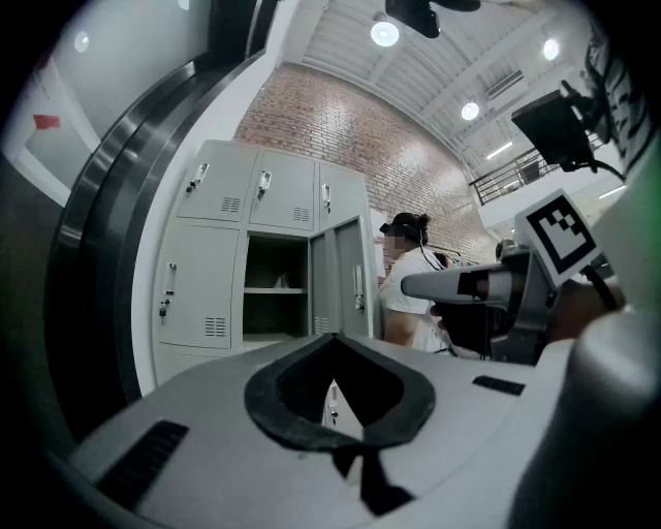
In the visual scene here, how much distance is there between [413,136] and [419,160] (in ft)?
3.030

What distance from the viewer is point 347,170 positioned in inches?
32.44

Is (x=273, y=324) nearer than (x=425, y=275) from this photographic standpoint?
No

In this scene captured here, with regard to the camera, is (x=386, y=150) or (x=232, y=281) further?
(x=386, y=150)

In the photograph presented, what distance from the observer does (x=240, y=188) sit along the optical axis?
1.786 feet

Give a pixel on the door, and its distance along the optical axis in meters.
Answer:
(346,280), 0.479 meters

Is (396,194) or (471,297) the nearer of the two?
(471,297)

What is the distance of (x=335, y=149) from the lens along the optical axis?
1.415m

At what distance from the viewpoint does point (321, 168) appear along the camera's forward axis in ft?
2.444

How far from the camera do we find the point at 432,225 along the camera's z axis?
6.337 feet

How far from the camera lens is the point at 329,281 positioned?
1.685 feet

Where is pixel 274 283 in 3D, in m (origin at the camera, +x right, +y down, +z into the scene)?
(-0.289, 0.103, 0.752)

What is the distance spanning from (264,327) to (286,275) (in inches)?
11.29

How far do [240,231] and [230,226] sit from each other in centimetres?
4.1

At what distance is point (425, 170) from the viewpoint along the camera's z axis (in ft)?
7.589

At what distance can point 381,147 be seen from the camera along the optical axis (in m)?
1.846

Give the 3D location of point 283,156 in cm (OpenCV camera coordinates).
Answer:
(-23.7, -52.5, 66.2)

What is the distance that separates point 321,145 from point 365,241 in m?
1.449
